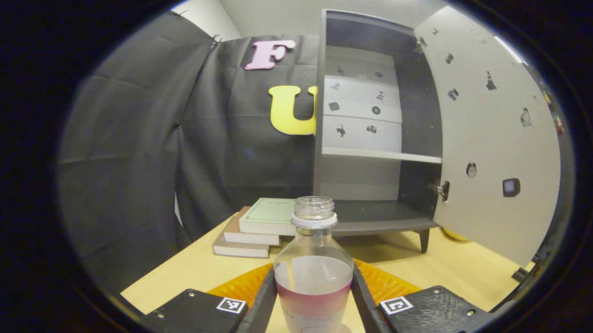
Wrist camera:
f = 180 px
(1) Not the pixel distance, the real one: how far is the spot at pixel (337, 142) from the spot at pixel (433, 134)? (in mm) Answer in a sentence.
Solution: A straight line from the spot at pixel (337, 142) to the spot at pixel (433, 134) would be 367 millimetres long.
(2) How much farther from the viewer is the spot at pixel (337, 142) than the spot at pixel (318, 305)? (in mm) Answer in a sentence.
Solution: The range offset of the spot at pixel (337, 142) beyond the spot at pixel (318, 305) is 580 millimetres.
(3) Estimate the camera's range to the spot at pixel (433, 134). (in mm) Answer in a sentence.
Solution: Looking through the camera, the spot at pixel (433, 134) is about 408 millimetres away.
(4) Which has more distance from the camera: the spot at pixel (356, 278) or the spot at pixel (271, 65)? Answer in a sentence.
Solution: Of the two, the spot at pixel (271, 65) and the spot at pixel (356, 278), the farther is the spot at pixel (271, 65).
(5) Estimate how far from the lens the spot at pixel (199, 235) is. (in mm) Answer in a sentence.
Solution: The spot at pixel (199, 235) sits 828 millimetres from the camera.
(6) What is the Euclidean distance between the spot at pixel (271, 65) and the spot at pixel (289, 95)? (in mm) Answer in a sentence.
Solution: The distance separating the spot at pixel (271, 65) and the spot at pixel (289, 95) is roughly 309 millimetres.
